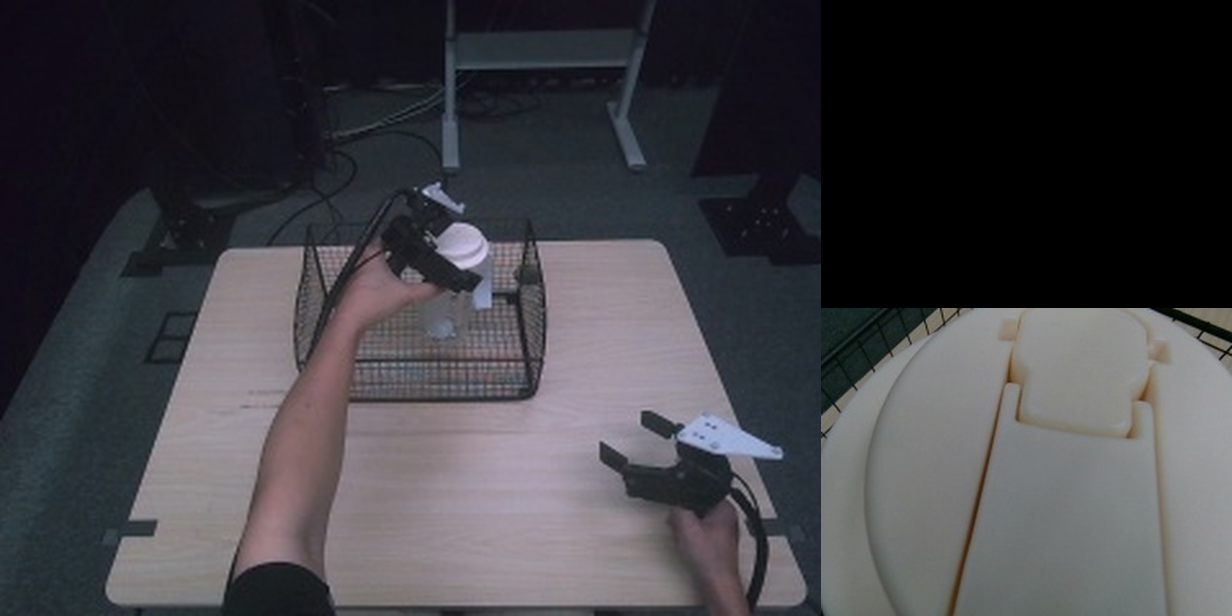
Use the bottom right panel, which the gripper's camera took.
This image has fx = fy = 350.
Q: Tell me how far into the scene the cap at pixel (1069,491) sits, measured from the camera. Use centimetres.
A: It's roughly 6.0 centimetres from the lens.
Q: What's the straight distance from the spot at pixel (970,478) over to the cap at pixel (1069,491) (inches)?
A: About 0.7 inches, straight-line.
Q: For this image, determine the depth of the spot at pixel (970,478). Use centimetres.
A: Roughly 6.2 centimetres from the viewpoint.
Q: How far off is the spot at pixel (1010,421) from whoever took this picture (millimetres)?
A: That's 67 millimetres.
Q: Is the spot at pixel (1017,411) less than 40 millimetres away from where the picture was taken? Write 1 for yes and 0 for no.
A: 0
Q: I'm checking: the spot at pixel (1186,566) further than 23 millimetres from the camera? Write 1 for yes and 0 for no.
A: 1
